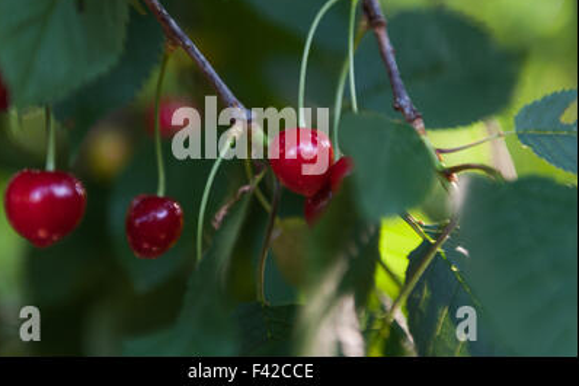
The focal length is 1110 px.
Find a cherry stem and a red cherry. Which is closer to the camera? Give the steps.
Cherry stem: pixel (157, 124), depth ~ 30.6 cm
Red cherry: pixel (44, 206), depth ~ 27.3 cm
Comparison: 27.3 < 30.6
Closer: red cherry
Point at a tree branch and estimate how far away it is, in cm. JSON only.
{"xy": [182, 40], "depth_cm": 27.6}
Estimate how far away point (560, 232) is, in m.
0.213
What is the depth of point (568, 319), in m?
0.204
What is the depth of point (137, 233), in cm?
28.6
